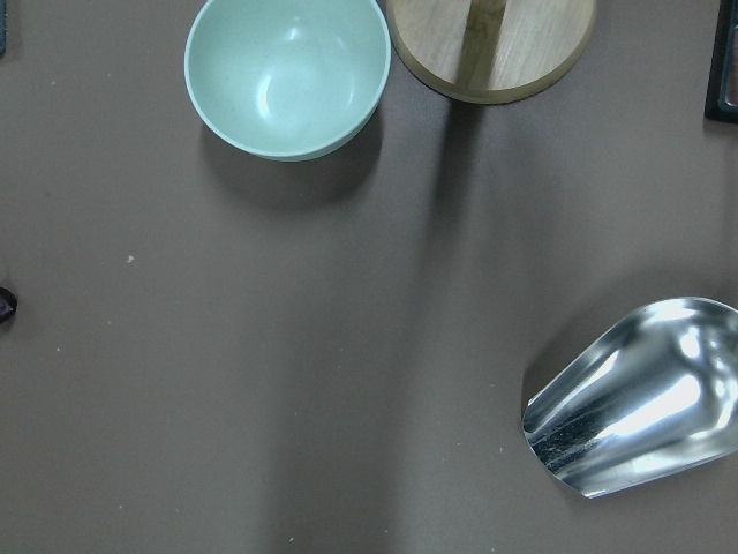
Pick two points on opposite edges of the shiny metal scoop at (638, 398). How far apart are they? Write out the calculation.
Physical span ≈ 9.5 cm
Edge pixels: (616, 324), (662, 475)
Span in the image = √((662 − 616)² + (475 − 324)²) = 158 px
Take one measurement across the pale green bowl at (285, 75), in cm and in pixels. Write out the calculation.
Physical span ≈ 12.9 cm
Edge pixels: (186, 80), (385, 80)
Span in the image = 385 − 186 = 199 px
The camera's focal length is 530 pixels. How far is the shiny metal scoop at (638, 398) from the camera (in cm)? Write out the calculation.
Depth = focal length × physical span / span in the image = 530 × 9.5 / 158 = 31.9 cm
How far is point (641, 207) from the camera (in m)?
0.363
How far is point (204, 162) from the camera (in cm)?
39.6
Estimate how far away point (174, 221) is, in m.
0.392
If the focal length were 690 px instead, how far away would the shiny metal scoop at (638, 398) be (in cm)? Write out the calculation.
Depth = focal length × physical span / span in the image = 690 × 9.5 / 158 = 41.5 cm
